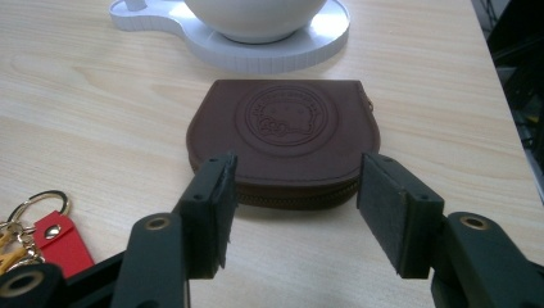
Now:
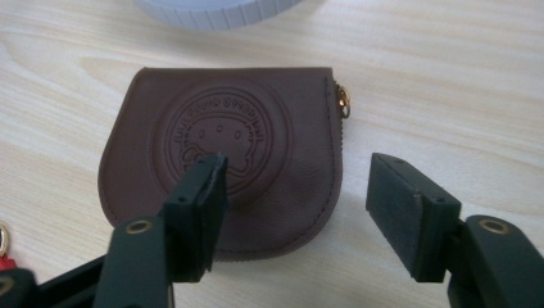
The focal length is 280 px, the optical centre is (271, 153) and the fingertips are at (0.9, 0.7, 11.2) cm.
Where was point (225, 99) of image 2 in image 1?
[288, 92]
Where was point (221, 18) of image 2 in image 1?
[267, 65]
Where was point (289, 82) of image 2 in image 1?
[330, 87]
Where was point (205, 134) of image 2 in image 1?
[276, 110]
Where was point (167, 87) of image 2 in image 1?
[242, 87]
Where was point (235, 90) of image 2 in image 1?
[295, 88]
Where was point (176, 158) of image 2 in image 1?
[254, 124]
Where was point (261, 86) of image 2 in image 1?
[313, 87]
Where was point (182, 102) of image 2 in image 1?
[255, 93]
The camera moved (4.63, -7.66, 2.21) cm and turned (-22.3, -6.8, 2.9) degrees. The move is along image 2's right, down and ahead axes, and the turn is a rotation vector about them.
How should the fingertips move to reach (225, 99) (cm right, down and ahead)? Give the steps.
In image 1: (288, 92)
Lens distortion: small
Corrected for the turn = (288, 92) rotated by (22.3, 6.8, -2.9) degrees = (322, -44)
Parallax in y = -44 − 99 = -143 px
Pixels from centre = -44 − 153 = -197 px
Depth = (focal length × move down − pixels from centre × move ahead) ÷ parallax = (280 × (-7.66) − (-197) × 2.21) ÷ (-143) = (-2144.8 − (-435.37)) ÷ (-143) = -1709.43 ÷ (-143) = 12.0 cm
Right of the camera = (x − centre x) × depth ÷ focal length = (225 − 271) × 12.0 ÷ 280 = -2.0 cm
Down from the camera = (y − centre y) × depth ÷ focal length = (99 − 153) × 12.0 ÷ 280 = -2.3 cm
Offset = (right, down, depth) − fingertips = (-2.0, -2.3, 12.0) − (0.9, 0.7, 11.2) = (-2.9, -3.0, 0.8) cm
Between the fingers? no
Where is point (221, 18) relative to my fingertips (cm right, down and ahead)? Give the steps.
In image 1: (267, 65)
Lens distortion: small
Corrected for the turn = (267, 65) rotated by (22.3, 6.8, -2.9) degrees = (295, -81)
Parallax in y = -81 − 18 = -99 px
Pixels from centre = -81 − 153 = -234 px
Depth = (focal length × move down − pixels from centre × move ahead) ÷ parallax = (280 × (-7.66) − (-234) × 2.21) ÷ (-99) = (-2144.8 − (-517.14)) ÷ (-99) = -1627.66 ÷ (-99) = 16.4 cm
Right of the camera = (x − centre x) × depth ÷ focal length = (221 − 271) × 16.4 ÷ 280 = -2.9 cm
Down from the camera = (y − centre y) × depth ÷ focal length = (18 − 153) × 16.4 ÷ 280 = -7.9 cm
Offset = (right, down, depth) − fingertips = (-2.9, -7.9, 16.4) − (0.9, 0.7, 11.2) = (-3.8, -8.6, 5.2) cm
Between the fingers? no
